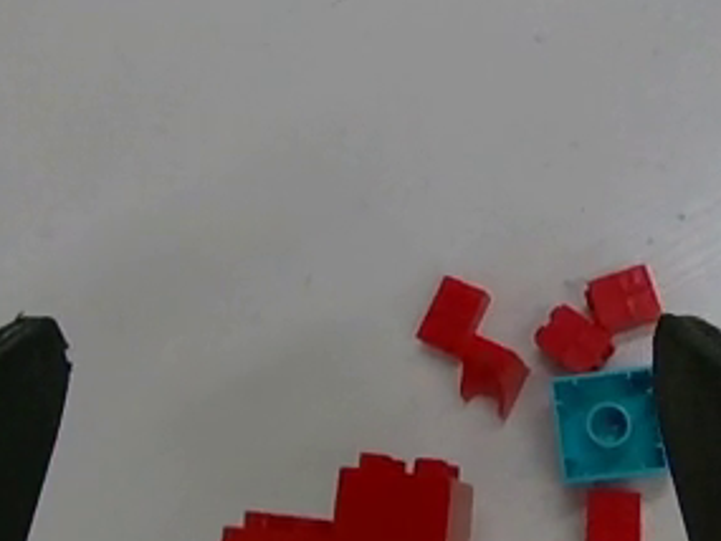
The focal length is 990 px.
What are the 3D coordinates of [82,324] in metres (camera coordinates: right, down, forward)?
(-0.105, 0.020, 0.380)

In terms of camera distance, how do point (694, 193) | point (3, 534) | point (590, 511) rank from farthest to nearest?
point (694, 193) > point (590, 511) > point (3, 534)

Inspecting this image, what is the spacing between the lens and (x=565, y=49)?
13.81 inches

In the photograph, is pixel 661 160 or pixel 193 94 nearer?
pixel 661 160

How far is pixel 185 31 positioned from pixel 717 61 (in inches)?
8.19

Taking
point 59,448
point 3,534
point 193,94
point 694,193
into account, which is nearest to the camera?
point 3,534

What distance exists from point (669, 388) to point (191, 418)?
0.241 meters

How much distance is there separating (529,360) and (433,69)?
4.52 inches

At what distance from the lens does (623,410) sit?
0.290m

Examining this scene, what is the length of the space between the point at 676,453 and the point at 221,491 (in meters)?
0.231

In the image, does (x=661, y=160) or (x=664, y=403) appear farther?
(x=661, y=160)

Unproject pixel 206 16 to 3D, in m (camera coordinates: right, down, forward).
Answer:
(-0.063, -0.104, 0.402)

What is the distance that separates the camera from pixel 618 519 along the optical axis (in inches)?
11.42

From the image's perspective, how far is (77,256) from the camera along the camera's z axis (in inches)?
15.31

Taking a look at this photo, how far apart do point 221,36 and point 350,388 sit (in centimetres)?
15.5

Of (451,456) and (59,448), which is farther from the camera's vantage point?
(59,448)

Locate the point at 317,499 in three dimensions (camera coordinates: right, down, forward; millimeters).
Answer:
(-14, 76, 334)

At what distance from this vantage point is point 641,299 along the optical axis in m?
0.306

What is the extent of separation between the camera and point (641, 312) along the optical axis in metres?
0.305

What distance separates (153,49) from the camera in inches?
15.98

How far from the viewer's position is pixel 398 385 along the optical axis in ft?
1.101

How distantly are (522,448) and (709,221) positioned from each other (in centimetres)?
9.6

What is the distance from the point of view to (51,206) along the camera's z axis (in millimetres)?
399
